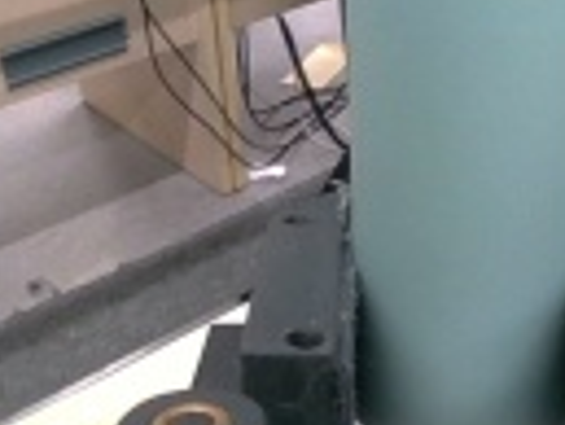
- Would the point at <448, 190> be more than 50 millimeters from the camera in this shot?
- yes
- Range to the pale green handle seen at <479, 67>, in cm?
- 7.7 centimeters
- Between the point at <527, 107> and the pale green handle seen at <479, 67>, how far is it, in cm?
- 0.6 centimeters
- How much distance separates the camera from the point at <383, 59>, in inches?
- 3.2 inches
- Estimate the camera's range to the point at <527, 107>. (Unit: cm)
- 7.8 centimeters
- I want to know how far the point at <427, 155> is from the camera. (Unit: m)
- 0.081 meters
